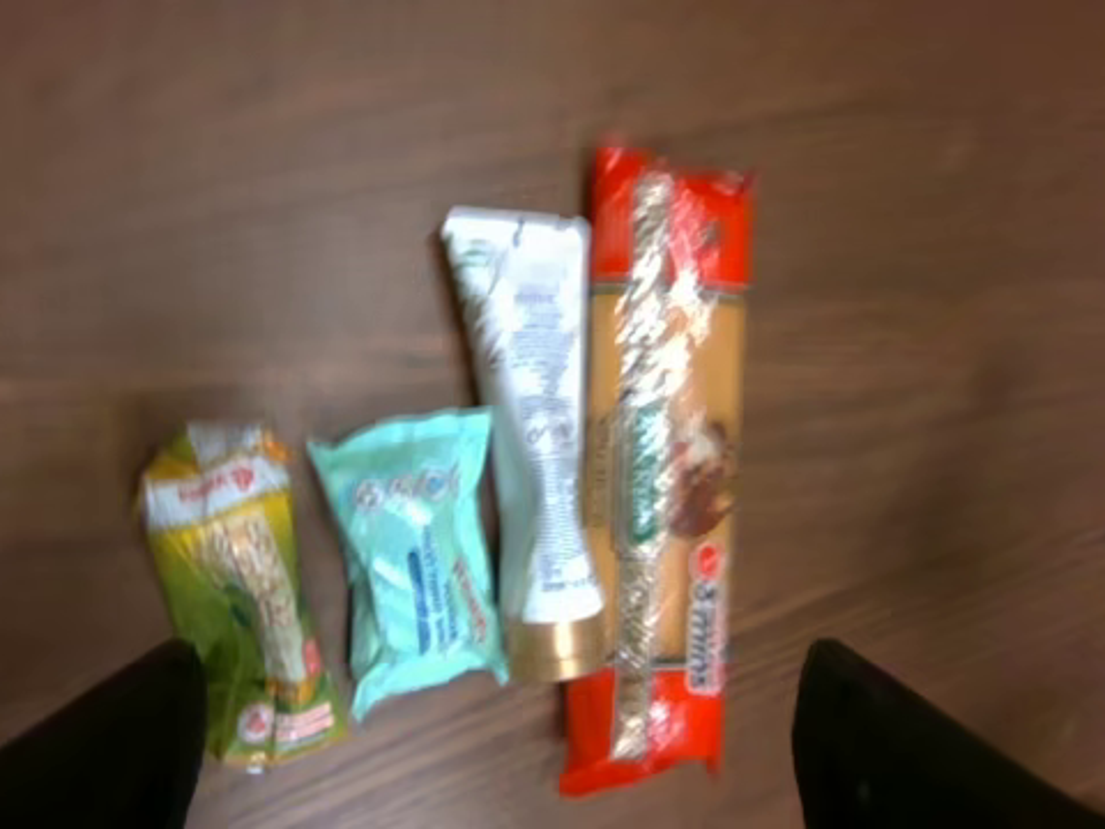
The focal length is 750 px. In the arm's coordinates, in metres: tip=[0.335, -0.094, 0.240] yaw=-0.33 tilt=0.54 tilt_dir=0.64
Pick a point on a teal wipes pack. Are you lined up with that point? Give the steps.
Teal wipes pack: at (401, 473)
Where the gripper would land: (305, 481)
Gap right in the image ≈ 0.038 m
Gap up in the image ≈ 0.006 m
Image right, in the arm's axes = (cos(yaw), sin(yaw)) = (cos(-0.33), sin(-0.33)) = (0.946, -0.324)
Image up, in the arm's axes = (-sin(yaw), cos(yaw)) = (0.324, 0.946)
Move = gap right × image right + gap up × image up = 0.038 × (0.946, -0.324) + 0.006 × (0.324, 0.946) = (0.038, -0.007) m
New position = tip + move = (0.335, -0.094) + (0.038, -0.007) = (0.373, -0.101) m
Length of the move = √(0.038² + (-0.007)²) = 0.039 m
Lined up (within 0.02 m)? 0.039 ≥ 0.02, so no
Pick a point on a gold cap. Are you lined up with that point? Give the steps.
Gold cap: at (555, 652)
Where the gripper would land: (305, 481)
Gap right in the image ≈ 0.101 m
Gap up in the image ≈ -0.071 m
Image right, in the arm's axes = (cos(yaw), sin(yaw)) = (cos(-0.33), sin(-0.33)) = (0.946, -0.324)
Image up, in the arm's axes = (-sin(yaw), cos(yaw)) = (0.324, 0.946)
Move = gap right × image right + gap up × image up = 0.101 × (0.946, -0.324) + (-0.071) × (0.324, 0.946) = (0.073, -0.100) m
New position = tip + move = (0.335, -0.094) + (0.073, -0.100) = (0.408, -0.194) m
Length of the move = √(0.073² + (-0.100)²) = 0.124 m
Lined up (within 0.02 m)? 0.124 ≥ 0.02, so no
